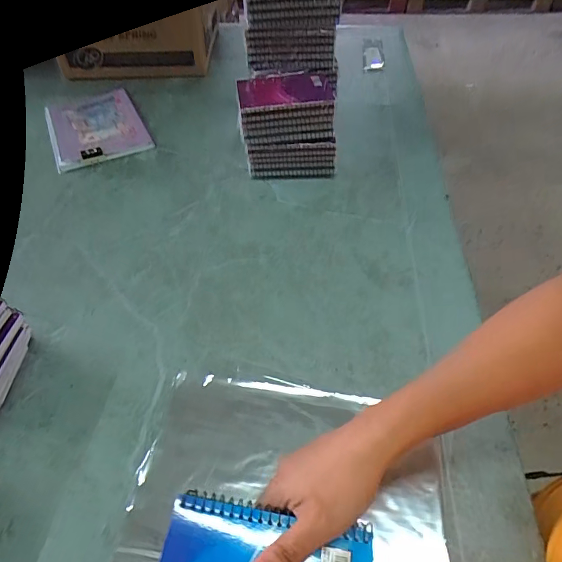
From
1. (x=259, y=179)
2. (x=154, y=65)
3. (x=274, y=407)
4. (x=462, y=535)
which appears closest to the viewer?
(x=462, y=535)

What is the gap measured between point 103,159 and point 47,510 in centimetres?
54.3

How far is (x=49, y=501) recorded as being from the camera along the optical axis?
0.357m

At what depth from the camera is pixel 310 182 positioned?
64.2 centimetres

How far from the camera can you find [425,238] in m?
0.546

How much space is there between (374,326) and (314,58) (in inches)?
16.51

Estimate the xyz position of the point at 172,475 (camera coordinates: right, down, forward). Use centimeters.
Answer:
(-9.6, 17.1, 37.1)

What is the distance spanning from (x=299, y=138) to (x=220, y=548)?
20.11 inches

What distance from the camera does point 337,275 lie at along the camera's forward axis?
510mm

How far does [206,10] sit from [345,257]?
2.676 feet

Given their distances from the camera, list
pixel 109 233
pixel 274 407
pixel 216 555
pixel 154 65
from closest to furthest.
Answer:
pixel 216 555
pixel 274 407
pixel 109 233
pixel 154 65

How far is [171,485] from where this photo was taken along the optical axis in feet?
1.199

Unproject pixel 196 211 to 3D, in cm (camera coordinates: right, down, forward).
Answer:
(-11.9, -9.9, 59.8)

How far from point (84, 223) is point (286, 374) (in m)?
0.379

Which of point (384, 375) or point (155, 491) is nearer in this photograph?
point (155, 491)

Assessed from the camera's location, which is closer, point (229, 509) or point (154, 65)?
point (229, 509)

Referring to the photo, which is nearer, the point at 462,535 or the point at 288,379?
the point at 462,535

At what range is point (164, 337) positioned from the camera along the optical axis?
0.462 m

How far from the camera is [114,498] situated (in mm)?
357

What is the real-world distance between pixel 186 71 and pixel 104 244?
20.64 inches

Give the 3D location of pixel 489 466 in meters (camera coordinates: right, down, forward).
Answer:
(0.180, 0.160, 0.366)

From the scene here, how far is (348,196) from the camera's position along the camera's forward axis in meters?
0.603

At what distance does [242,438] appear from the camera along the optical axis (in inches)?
15.39
